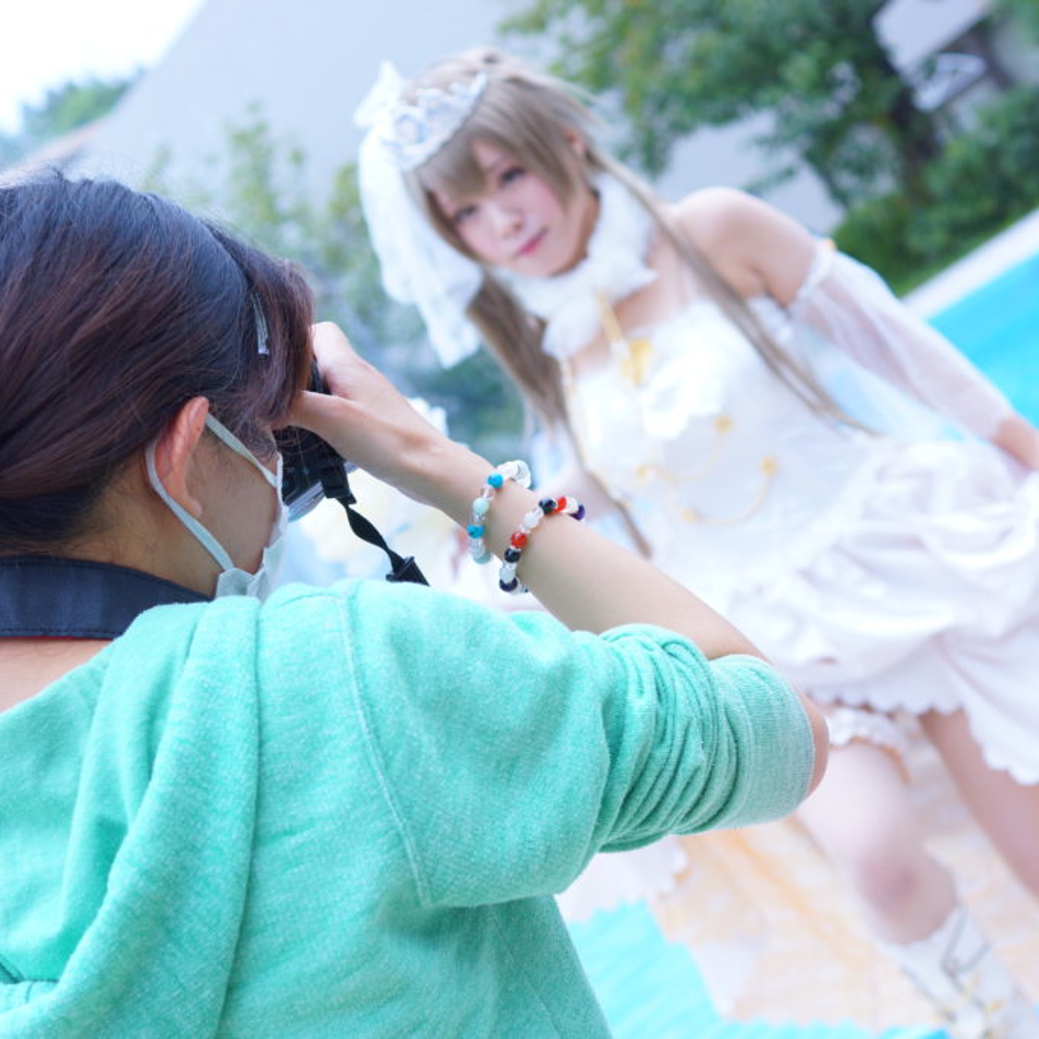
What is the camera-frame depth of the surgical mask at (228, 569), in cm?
117.5
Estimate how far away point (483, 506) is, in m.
1.208
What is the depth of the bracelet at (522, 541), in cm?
120.0
